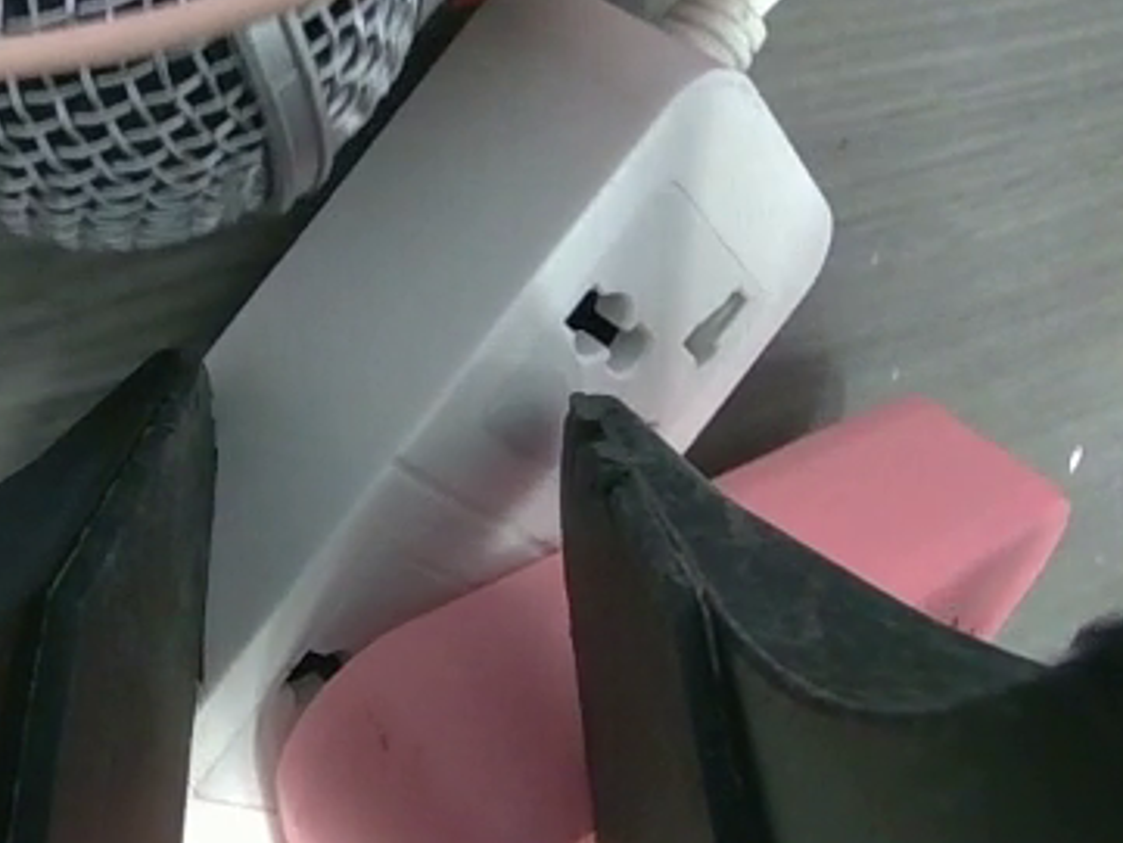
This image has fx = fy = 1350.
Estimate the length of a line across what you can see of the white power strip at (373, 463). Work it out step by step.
True size ≈ 4.2 cm
Edges: (219, 344), (509, 569)
Apparent size = √((509 − 219)² + (569 − 344)²) = 367 px
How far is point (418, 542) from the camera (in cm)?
14.5
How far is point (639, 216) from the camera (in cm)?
14.2
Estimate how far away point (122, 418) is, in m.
0.121
